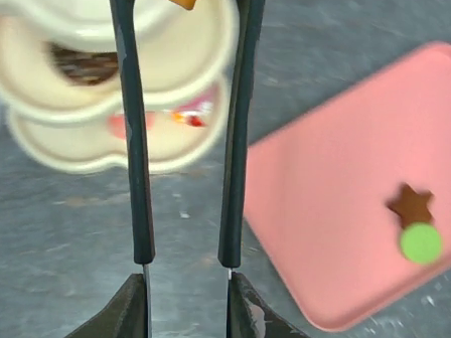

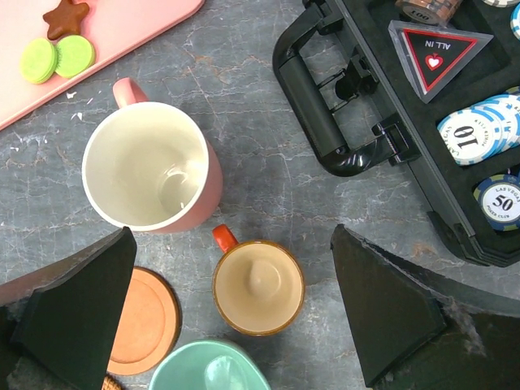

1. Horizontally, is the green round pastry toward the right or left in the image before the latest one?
Right.
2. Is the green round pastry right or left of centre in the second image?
Left.
